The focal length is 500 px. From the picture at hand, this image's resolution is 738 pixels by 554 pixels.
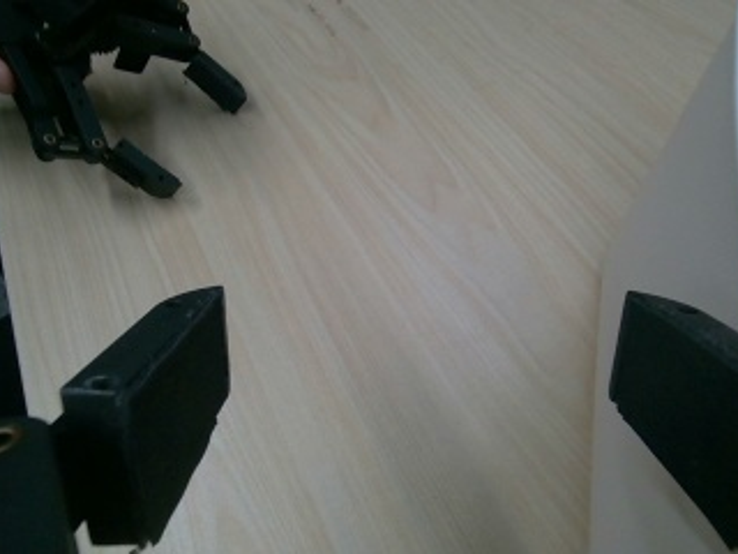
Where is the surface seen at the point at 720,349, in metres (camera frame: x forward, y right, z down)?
(0.072, 0.051, 0.011)

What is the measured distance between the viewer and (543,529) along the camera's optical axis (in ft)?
0.684

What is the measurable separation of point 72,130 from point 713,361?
1.007 feet

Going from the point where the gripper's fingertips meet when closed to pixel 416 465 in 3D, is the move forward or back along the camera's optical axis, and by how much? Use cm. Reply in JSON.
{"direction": "forward", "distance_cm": 11.1}

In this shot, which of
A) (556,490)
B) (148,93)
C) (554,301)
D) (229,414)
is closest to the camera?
(556,490)

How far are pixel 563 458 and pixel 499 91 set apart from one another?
0.247 meters

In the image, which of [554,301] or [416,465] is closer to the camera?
[416,465]

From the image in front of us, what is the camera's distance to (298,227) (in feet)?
0.972

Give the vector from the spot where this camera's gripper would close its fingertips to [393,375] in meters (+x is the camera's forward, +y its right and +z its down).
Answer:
(0.134, 0.003, 0.042)

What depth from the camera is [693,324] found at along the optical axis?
80mm

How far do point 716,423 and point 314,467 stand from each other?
0.183 metres

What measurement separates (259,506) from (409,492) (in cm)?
6.6

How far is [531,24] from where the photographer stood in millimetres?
391

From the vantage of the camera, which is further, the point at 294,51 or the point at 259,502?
the point at 294,51

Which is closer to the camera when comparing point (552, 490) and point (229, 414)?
point (552, 490)

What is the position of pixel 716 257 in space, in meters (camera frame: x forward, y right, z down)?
(0.099, 0.069, -0.004)

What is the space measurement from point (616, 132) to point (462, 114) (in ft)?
0.331

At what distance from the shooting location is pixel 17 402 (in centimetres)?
33.8

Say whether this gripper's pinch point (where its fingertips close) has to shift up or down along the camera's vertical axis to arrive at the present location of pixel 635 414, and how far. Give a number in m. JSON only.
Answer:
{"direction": "down", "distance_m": 0.019}

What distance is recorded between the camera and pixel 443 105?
0.346 m

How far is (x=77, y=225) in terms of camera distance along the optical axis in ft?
0.999

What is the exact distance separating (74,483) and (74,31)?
0.292 meters

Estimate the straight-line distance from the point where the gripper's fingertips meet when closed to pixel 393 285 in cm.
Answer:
16.1

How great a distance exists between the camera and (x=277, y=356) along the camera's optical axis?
0.254 m

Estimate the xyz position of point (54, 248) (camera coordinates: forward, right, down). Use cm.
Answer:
(29.6, -18.7, -1.7)

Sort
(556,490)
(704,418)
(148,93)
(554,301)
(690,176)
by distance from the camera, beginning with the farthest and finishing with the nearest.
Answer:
(148,93)
(554,301)
(556,490)
(690,176)
(704,418)

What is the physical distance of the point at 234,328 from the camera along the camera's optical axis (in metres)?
0.264
